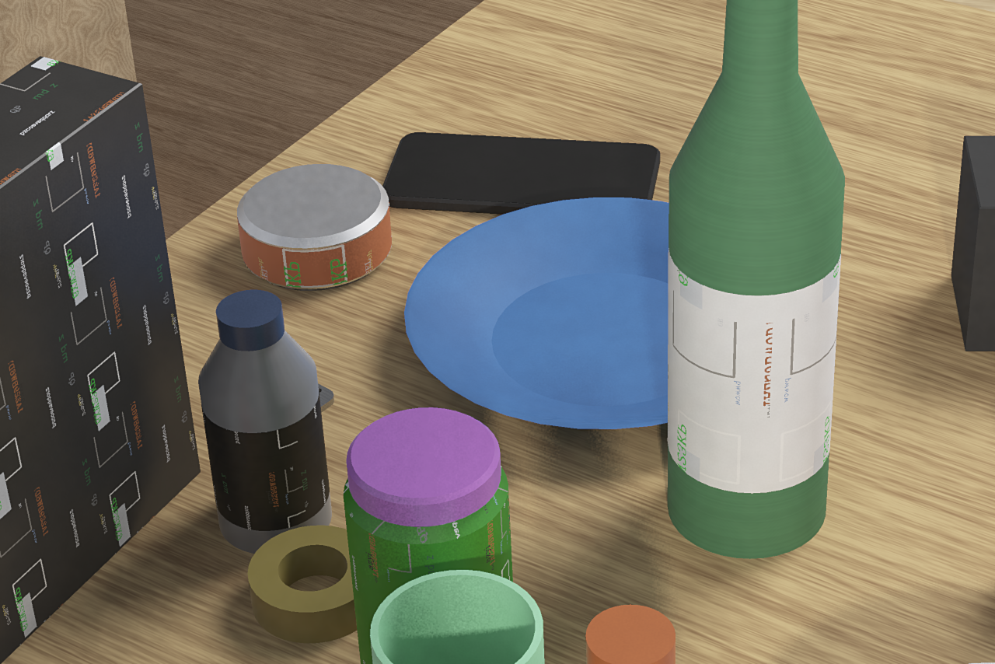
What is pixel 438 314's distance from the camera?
3.948 feet

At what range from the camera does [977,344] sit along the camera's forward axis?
3.880 ft

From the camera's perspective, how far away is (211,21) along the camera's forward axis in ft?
9.755

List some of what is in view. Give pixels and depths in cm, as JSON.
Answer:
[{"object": "plate", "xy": [553, 313], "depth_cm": 122.2}, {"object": "can", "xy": [314, 227], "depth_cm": 124.4}]

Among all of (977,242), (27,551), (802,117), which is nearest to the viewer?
(802,117)

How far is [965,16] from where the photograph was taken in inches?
58.35

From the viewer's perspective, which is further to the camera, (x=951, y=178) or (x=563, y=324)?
(x=951, y=178)

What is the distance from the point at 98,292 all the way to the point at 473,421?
0.195 m

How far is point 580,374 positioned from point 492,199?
0.171 meters

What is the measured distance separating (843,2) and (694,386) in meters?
0.562

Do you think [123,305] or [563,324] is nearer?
[123,305]

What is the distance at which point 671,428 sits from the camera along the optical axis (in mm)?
1054

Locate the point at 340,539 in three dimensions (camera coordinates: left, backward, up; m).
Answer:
(0.073, -1.056, -0.096)

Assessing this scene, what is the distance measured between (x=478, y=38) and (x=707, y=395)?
20.87 inches

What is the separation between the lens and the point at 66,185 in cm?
97.2

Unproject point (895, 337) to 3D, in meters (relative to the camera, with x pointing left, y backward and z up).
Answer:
(-0.210, -1.199, -0.003)

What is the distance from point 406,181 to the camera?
1329mm

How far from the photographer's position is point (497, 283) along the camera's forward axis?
123.9 cm
